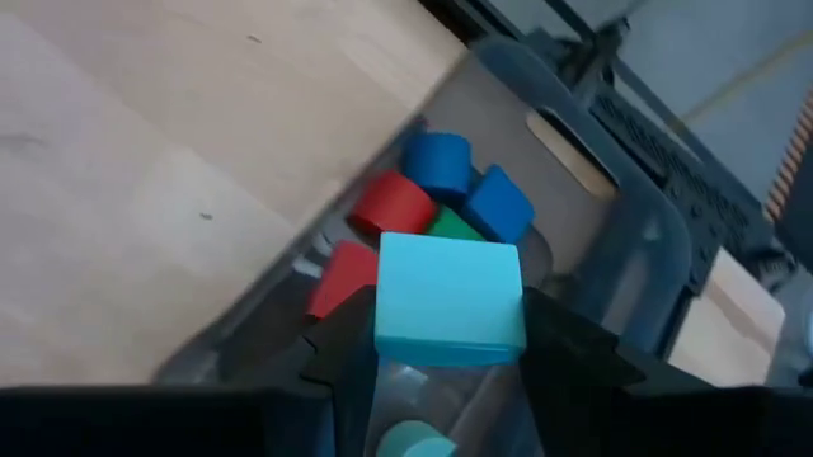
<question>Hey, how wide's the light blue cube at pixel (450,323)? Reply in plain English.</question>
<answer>The physical width of the light blue cube at pixel (450,323) comes out to 1.3 inches.</answer>
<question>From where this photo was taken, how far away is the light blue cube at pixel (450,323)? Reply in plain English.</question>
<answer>From the lens, the light blue cube at pixel (450,323) is about 3.6 inches away.</answer>
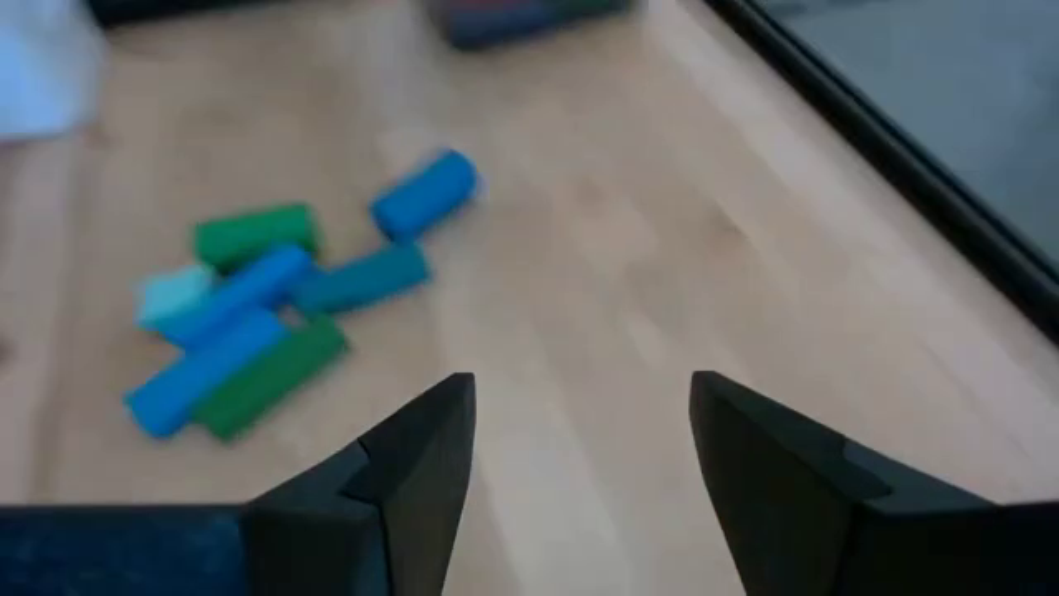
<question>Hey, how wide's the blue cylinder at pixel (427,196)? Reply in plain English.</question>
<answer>The physical width of the blue cylinder at pixel (427,196) comes out to 1.2 inches.</answer>
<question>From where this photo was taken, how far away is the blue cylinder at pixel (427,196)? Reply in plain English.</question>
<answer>From the lens, the blue cylinder at pixel (427,196) is about 12.1 inches away.</answer>
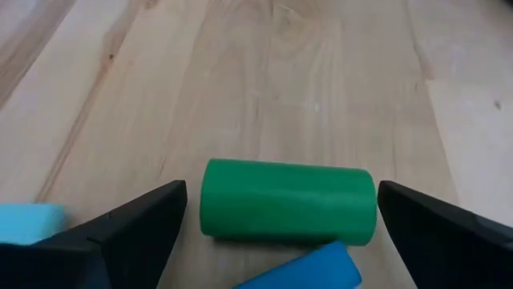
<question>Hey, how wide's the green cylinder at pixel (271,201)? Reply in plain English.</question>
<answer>The physical width of the green cylinder at pixel (271,201) comes out to 1.1 inches.</answer>
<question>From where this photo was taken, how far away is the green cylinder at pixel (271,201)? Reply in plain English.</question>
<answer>From the lens, the green cylinder at pixel (271,201) is about 3.6 inches away.</answer>
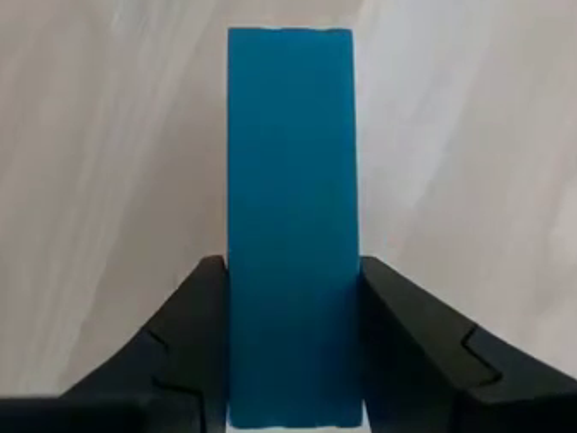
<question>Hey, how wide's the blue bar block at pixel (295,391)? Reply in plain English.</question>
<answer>The physical width of the blue bar block at pixel (295,391) comes out to 0.9 inches.</answer>
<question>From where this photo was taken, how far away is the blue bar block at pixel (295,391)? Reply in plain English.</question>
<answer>From the lens, the blue bar block at pixel (295,391) is about 3.8 inches away.</answer>
